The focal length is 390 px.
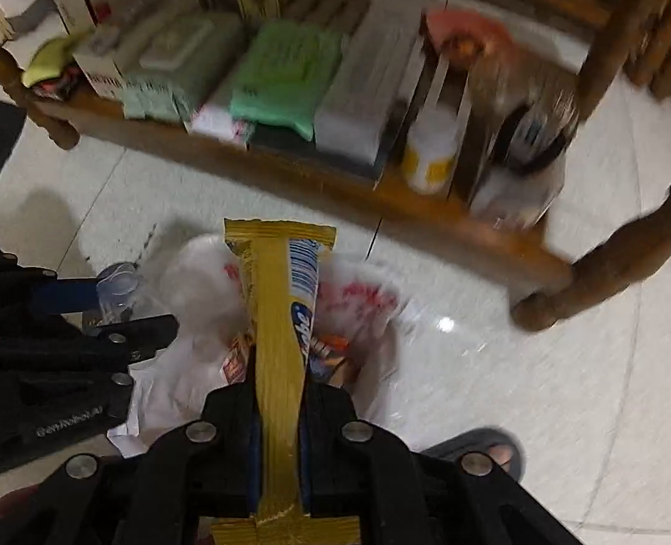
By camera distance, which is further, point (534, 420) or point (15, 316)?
point (534, 420)

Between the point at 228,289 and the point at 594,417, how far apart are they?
569mm

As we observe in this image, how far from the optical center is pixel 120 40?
1.200 feet

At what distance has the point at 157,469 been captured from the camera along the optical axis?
0.061 meters

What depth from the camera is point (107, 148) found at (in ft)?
2.094

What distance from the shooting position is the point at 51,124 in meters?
0.558

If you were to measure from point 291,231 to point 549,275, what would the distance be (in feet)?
1.126

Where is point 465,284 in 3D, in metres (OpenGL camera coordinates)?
(0.192, -0.017, -0.543)

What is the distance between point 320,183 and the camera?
0.409 meters

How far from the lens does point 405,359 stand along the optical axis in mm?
286

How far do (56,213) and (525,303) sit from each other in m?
0.821

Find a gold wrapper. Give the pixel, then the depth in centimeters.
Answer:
[279,351], 10.1 centimeters

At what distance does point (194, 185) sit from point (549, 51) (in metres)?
0.871

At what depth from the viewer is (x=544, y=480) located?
17.64 inches

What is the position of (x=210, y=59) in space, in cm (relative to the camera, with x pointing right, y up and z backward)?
(-14.4, 25.9, -39.7)

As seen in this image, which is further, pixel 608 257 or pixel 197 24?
pixel 197 24

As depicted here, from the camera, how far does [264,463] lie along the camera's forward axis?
3.29 inches

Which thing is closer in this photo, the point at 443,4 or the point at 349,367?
the point at 349,367
